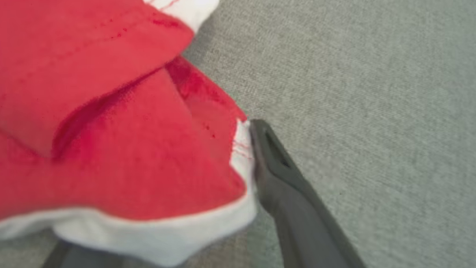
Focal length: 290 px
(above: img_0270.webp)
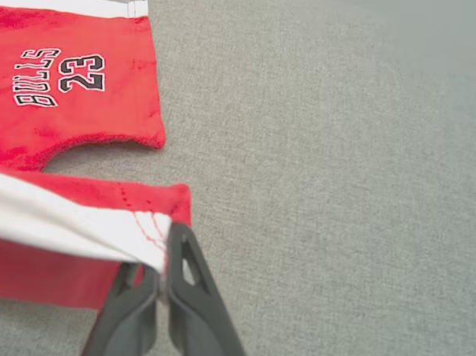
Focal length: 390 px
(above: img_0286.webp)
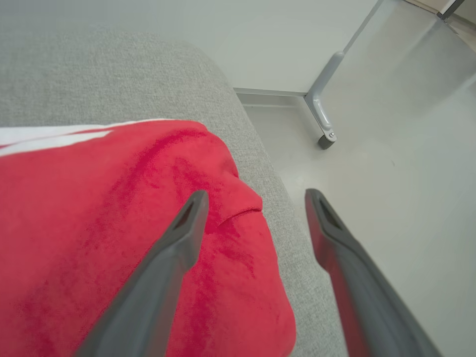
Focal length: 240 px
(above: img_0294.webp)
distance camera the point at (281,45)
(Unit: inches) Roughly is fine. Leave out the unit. 27
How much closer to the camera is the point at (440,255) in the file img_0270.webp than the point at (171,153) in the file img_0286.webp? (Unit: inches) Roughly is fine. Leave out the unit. 5
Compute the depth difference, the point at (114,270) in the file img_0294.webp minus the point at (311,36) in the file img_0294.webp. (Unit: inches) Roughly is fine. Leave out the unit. -21
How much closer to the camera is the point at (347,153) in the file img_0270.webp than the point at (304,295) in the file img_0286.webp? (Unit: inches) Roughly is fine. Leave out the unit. 4
